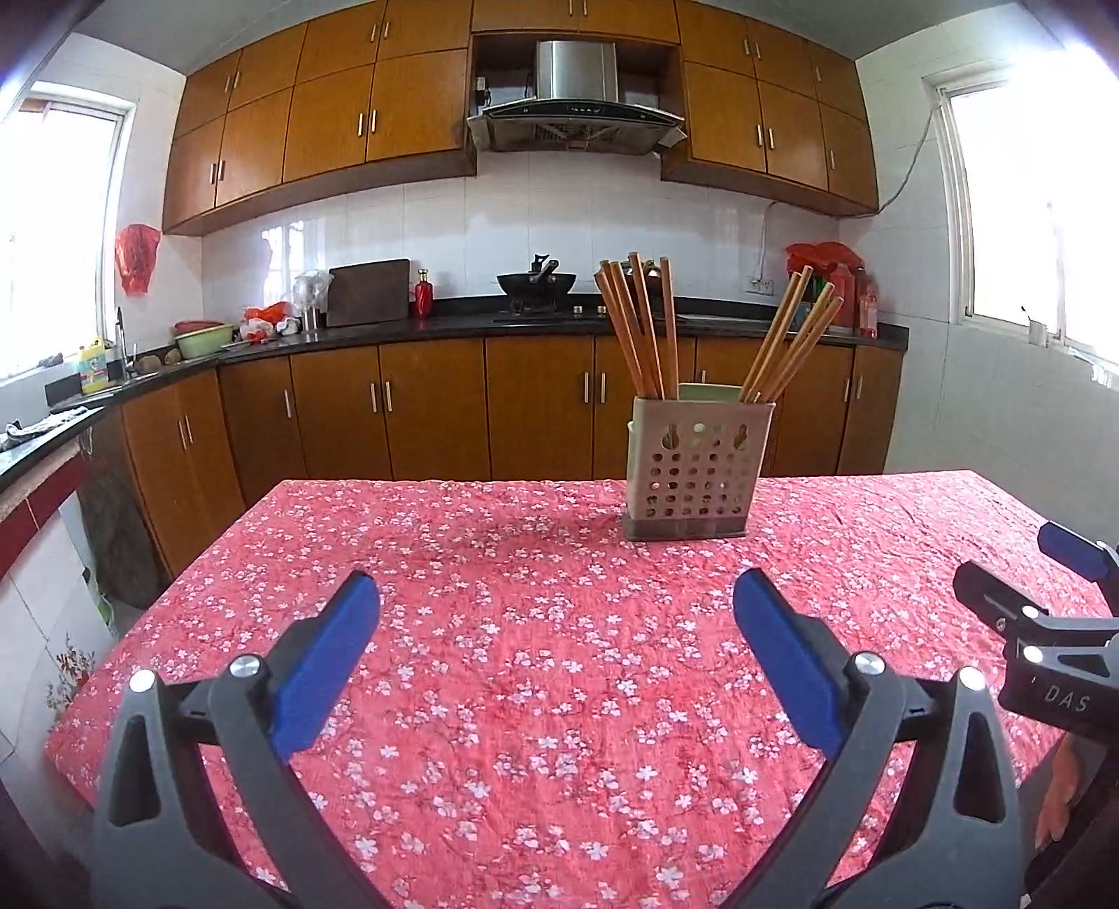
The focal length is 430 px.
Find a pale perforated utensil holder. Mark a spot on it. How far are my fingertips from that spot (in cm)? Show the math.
Where the fingertips would meet: at (557, 568), depth ≈ 13.1 cm
Pale perforated utensil holder: at (697, 449), depth ≈ 38.0 cm
Ahead = object depth - fingertip depth = 38.0 - 13.1 = 24.9 cm
Right of the fingertips ≈ 12.8 cm
Down from the fingertips ≈ -4.1 cm
Straight-line distance = √(ahead² + right² + down²) = √(24.9² + 12.8² + (-4.1)²) = 28.3 cm
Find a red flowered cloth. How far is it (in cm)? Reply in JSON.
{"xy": [557, 721], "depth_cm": 22.2}
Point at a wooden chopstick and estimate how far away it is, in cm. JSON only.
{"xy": [767, 354], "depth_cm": 34.4}
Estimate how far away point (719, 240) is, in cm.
188.8
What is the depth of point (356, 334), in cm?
145.6
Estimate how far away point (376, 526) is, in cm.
43.1
